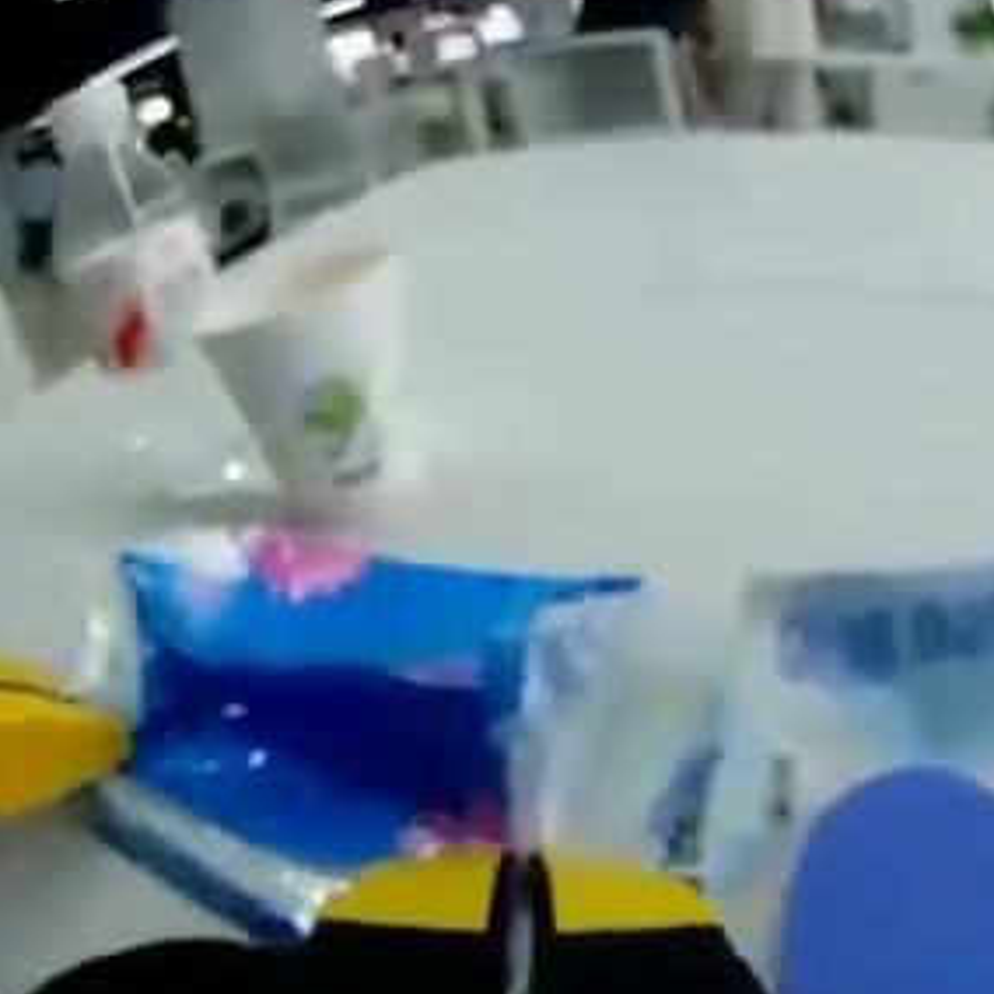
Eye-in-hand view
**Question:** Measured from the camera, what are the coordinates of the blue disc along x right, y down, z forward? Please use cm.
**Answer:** (7.8, 6.3, 10.5)

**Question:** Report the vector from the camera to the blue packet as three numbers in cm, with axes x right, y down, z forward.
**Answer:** (-3.3, 3.8, 15.2)

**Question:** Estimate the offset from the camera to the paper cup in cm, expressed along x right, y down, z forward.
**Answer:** (-6.1, -4.5, 22.5)

